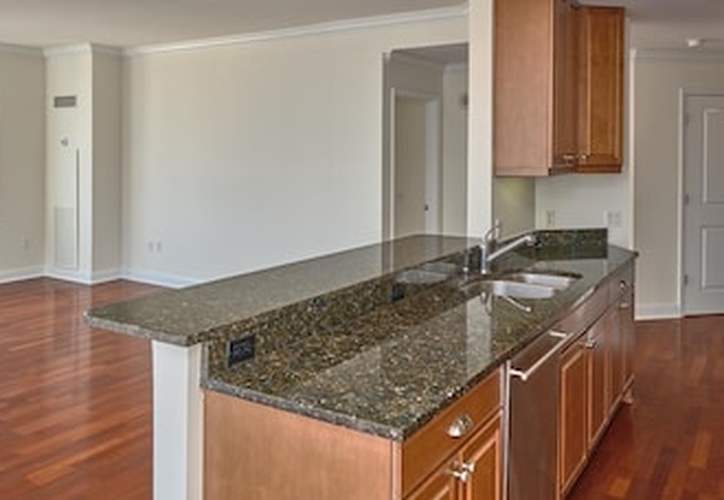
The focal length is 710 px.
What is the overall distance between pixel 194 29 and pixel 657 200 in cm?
436

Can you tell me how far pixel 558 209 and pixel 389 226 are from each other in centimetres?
161

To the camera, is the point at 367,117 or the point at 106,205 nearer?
the point at 367,117

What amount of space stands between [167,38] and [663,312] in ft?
17.2

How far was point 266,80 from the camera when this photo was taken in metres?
6.59

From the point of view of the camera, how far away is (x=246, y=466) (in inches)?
69.0

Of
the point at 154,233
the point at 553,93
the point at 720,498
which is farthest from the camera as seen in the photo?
the point at 154,233

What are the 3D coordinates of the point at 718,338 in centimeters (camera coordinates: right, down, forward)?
(276, 68, 549)

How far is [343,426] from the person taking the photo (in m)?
1.59

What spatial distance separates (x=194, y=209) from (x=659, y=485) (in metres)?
5.32

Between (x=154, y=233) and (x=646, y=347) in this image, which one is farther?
(x=154, y=233)

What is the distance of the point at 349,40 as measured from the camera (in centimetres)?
606

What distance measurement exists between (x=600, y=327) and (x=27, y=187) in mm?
6668

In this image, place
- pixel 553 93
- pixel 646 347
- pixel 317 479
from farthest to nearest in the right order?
pixel 646 347 → pixel 553 93 → pixel 317 479

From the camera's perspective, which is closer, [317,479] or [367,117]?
[317,479]

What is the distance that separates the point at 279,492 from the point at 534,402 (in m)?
0.98

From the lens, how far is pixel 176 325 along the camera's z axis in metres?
1.83

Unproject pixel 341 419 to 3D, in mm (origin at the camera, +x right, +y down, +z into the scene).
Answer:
(-45, 373, 1587)

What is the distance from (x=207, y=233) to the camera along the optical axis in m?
7.19

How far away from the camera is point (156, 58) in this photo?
7396 mm

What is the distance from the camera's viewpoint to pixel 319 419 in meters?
1.63

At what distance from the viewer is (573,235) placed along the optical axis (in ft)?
14.5

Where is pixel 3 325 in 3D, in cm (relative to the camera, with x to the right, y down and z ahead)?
(-292, 61, 587)
